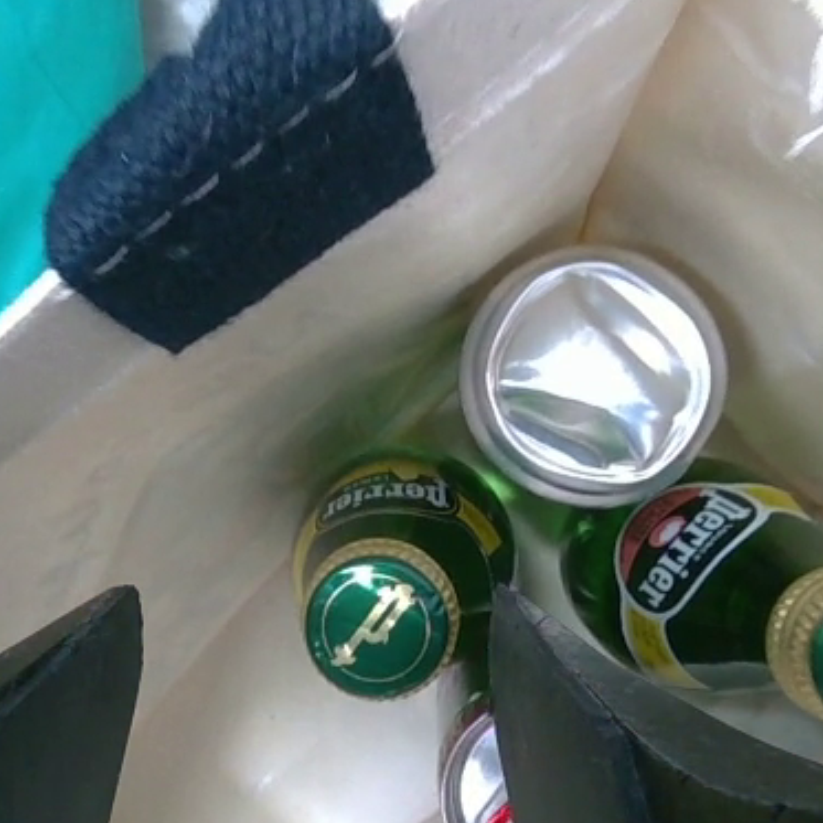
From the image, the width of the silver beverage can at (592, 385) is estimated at 2.2 inches.
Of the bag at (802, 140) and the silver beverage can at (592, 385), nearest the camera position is the bag.
